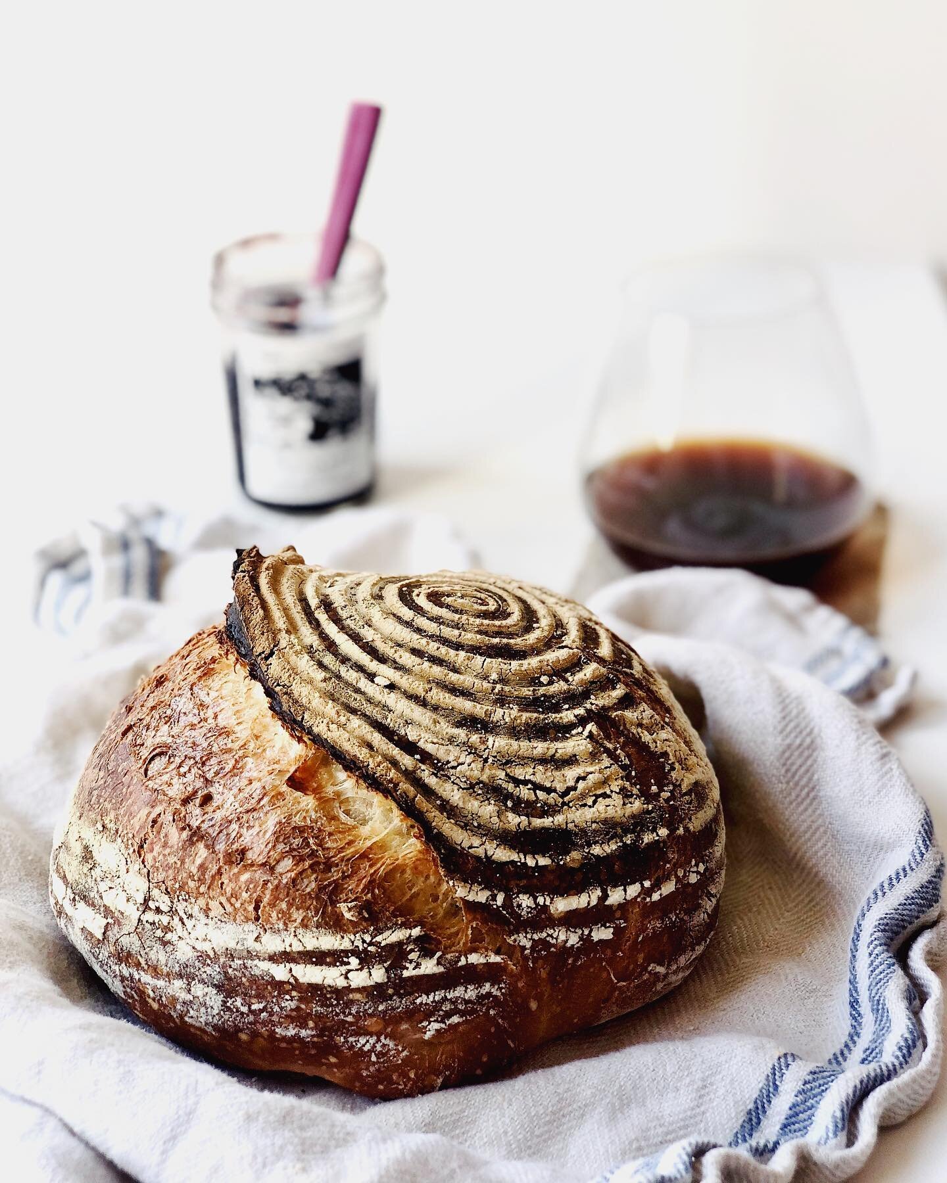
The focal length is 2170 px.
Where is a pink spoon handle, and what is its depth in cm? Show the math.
Pixel: (346, 186)
Edges: (322, 283), (367, 103)
Size in pixels = √((367 - 322)² + (283 - 103)²) = 186 px
Physical size ≈ 6.5 cm
Distance from the camera = focal length × physical size / size in pixels = 2170 × 6.5 / 186 = 75.8 cm
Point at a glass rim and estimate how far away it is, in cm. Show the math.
Pixel: (716, 282)
Edges: (619, 286), (823, 284)
Size in pixels = √((823 - 619)² + (286 - 284)²) = 204 px
Physical size ≈ 7.2 cm
Distance from the camera = focal length × physical size / size in pixels = 2170 × 7.2 / 204 = 76.6 cm
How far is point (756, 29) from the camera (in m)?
0.930
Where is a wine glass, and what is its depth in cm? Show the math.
Pixel: (727, 422)
Edges: (720, 259), (736, 564)
Size in pixels = √((736 - 720)² + (564 - 259)²) = 305 px
Physical size ≈ 10.3 cm
Distance from the camera = focal length × physical size / size in pixels = 2170 × 10.3 / 305 = 73.3 cm
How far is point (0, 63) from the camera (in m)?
0.922
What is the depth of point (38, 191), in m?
0.959
